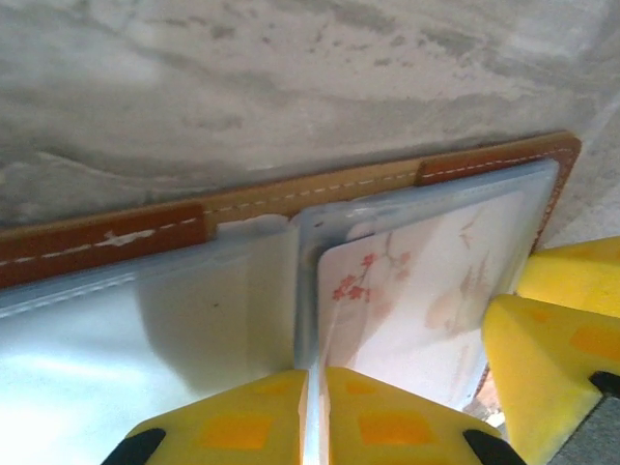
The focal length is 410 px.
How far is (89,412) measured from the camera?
66 mm

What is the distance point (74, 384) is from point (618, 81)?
14.1 cm

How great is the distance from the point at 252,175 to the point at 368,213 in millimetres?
23

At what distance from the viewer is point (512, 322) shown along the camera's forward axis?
0.100 meters

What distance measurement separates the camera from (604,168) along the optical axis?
12.8 centimetres

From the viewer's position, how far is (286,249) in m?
0.071

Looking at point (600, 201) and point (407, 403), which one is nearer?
point (407, 403)

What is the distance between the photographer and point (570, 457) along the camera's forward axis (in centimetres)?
8.4

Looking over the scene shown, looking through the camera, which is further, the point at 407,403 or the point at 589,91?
the point at 589,91

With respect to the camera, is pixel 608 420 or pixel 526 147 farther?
pixel 526 147

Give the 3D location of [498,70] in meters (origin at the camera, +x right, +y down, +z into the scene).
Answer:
(0.038, -0.033, 0.083)

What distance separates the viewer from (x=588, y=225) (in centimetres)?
14.4

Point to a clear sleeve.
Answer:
(301, 299)

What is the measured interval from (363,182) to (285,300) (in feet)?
0.087

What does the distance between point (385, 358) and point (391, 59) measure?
6.9cm

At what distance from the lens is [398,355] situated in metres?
0.104

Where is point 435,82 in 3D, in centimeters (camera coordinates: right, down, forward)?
(2.4, -2.8, 7.6)

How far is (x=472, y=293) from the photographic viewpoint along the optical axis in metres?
0.108
